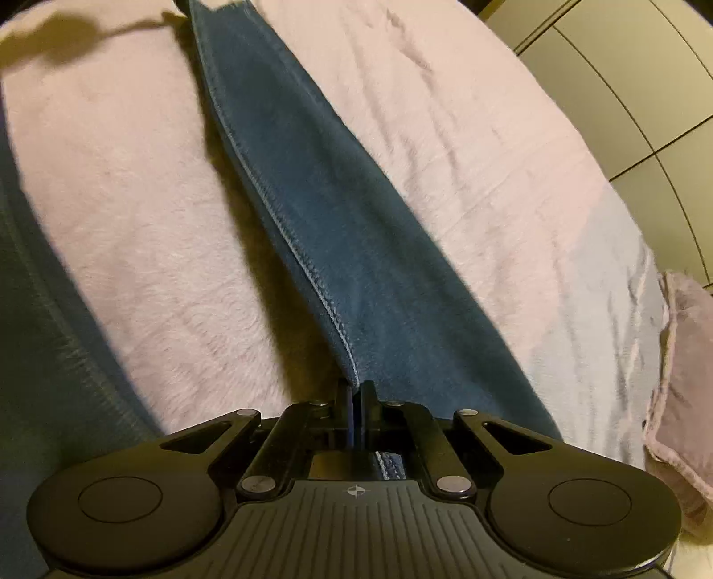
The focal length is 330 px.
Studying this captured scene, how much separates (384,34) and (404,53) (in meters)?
0.059

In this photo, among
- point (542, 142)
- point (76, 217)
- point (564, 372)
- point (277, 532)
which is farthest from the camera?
point (542, 142)

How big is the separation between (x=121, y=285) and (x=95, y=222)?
0.185 feet

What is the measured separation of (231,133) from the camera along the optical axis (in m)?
0.216

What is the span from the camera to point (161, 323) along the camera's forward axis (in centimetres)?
17.8

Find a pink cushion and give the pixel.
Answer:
[682,379]

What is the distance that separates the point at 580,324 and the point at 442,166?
0.297 m

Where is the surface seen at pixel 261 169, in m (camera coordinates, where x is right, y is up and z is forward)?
(-0.062, 0.098, 0.213)

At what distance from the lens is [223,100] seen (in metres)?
0.223

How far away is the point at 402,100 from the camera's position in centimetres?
34.9

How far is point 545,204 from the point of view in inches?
17.01

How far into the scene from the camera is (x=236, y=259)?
208 mm

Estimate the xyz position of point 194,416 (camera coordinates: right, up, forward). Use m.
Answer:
(-0.092, -0.065, 0.172)

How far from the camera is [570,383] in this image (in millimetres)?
341

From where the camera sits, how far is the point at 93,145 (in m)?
0.183

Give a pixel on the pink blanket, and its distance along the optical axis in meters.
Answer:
(134, 222), 0.187 meters

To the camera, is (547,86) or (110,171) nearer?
(110,171)

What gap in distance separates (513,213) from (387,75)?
0.816ft

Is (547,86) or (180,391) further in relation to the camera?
(547,86)
